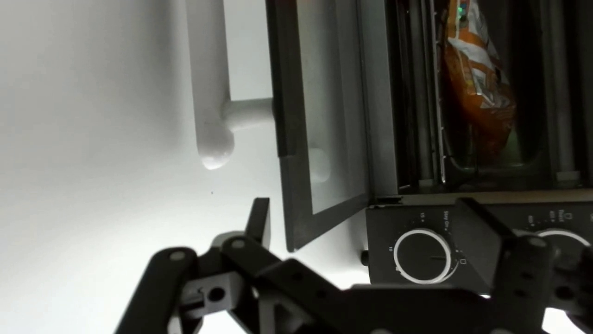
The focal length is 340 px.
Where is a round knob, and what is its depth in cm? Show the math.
Pixel: (420, 249)
Opposite edges: (394, 256), (451, 256)
Span in the image = 451 - 394 = 57 px
Physical span ≈ 4.2 cm
Depth = focal length · physical span / span in the image = 340 · 4.2 / 57 = 25.1 cm
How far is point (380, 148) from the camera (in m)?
0.293
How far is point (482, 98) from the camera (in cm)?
26.7
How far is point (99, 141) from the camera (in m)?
0.137
